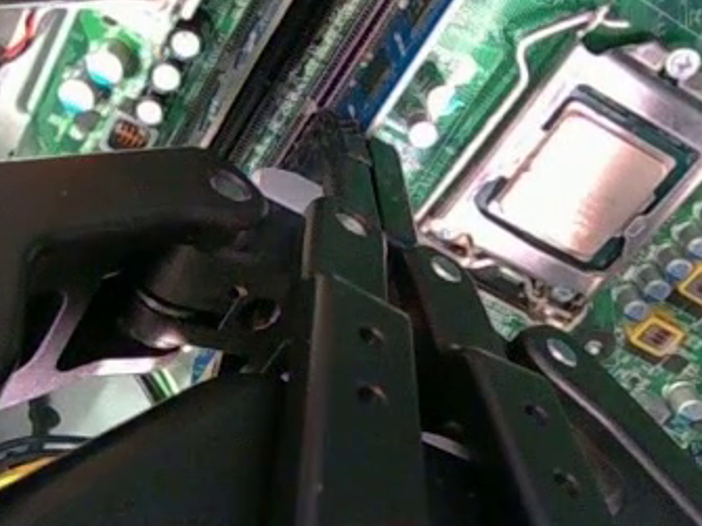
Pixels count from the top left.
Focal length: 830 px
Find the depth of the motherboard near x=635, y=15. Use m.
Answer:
approximately 0.176 metres
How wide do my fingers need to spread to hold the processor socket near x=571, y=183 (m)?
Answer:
approximately 0.058 metres
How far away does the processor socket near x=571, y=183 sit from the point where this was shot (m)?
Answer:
approximately 0.192 metres
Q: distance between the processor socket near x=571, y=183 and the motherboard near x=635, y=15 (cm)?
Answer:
approximately 3.9 centimetres
